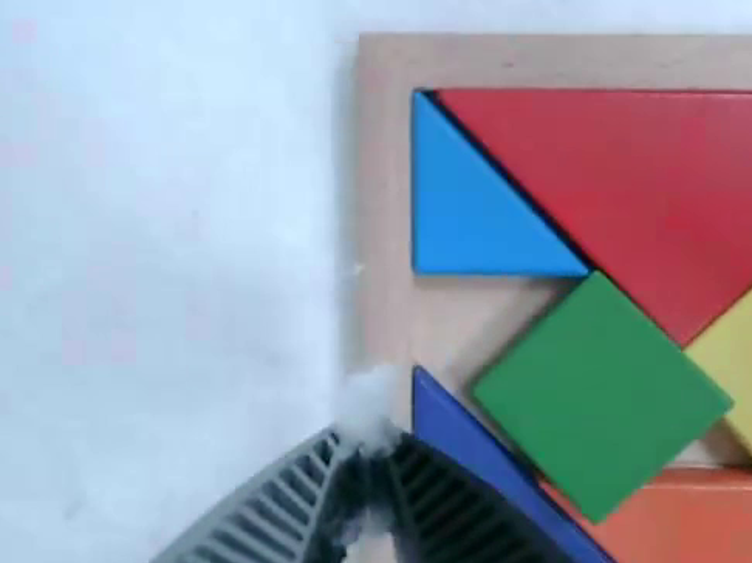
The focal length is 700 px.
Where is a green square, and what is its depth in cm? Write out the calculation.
Pixel: (596, 393)
Edge pixels: (530, 330), (665, 464)
Size in pixels = sqrt((665 - 530)^2 + (464 - 330)^2) = 190 px
Actual size: about 3.8 cm
Distance from the camera = focal length * actual size / size in pixels = 700 * 3.8 / 190 = 14.0 cm
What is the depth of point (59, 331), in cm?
14.7
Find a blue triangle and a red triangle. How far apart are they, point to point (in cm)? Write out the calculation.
Blue triangle: pixel (475, 226), depth: about 13.6 cm
Red triangle: pixel (684, 191), depth: about 13.4 cm
Offset in the image plane: about 4.0 cm
Depth offset = 13.6 - 13.4 = 0.2 cm
Straight-line distance = sqrt(offset in the image plane^2 + depth offset^2) = sqrt(4.0^2 + 0.2^2) = 4.0 cm
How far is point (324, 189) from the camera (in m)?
0.14
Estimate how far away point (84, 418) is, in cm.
15.1
